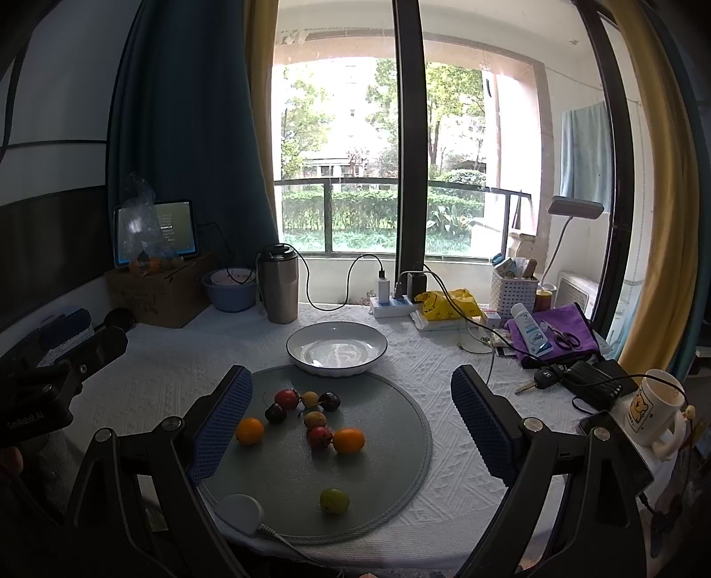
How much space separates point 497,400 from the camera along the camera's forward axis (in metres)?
0.080

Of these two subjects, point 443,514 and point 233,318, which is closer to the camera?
point 443,514

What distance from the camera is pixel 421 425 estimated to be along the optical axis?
318 millimetres

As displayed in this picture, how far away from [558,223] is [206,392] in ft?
7.906

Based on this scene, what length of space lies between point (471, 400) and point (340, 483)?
0.229 metres

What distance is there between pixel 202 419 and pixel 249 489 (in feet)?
0.770

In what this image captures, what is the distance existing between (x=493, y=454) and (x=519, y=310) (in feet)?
1.634

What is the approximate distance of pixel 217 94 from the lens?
19.99 inches

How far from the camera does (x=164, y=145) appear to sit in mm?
550

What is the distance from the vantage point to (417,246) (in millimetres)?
699

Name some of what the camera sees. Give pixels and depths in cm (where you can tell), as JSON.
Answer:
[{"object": "yellow bag", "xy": [437, 307], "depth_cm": 55.3}, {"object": "brown box", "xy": [156, 296], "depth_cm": 50.9}, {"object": "round grey mat", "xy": [382, 445], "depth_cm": 29.1}, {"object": "counter", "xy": [445, 391]}, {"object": "white bowl", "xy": [337, 348], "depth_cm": 50.2}, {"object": "silver cup", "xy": [279, 285], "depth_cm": 57.2}]

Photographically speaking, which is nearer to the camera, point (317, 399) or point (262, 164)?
point (317, 399)

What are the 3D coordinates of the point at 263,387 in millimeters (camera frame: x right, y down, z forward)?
(-136, 151, 390)

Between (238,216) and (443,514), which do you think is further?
(238,216)

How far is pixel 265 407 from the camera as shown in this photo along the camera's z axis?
1.143ft

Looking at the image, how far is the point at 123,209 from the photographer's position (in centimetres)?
51.5

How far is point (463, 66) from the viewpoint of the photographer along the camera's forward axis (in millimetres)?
1132

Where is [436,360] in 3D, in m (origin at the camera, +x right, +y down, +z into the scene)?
(0.153, 0.126, 0.463)
